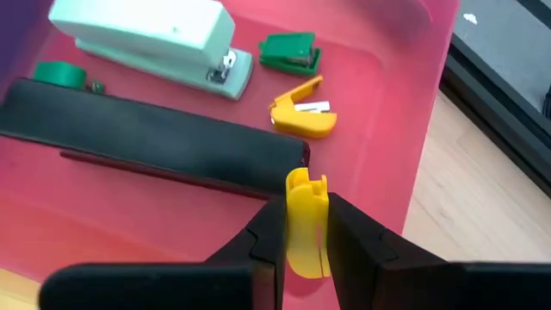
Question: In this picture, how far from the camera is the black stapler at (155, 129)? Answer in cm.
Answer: 13.0 centimetres

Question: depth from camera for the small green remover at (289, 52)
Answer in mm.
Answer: 170 millimetres

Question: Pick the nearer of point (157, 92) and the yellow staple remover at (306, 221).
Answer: the yellow staple remover at (306, 221)

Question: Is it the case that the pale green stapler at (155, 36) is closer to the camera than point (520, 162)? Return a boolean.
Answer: true

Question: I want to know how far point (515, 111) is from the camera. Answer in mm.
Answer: 166 millimetres

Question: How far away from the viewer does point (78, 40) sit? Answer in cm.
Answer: 17.8 centimetres

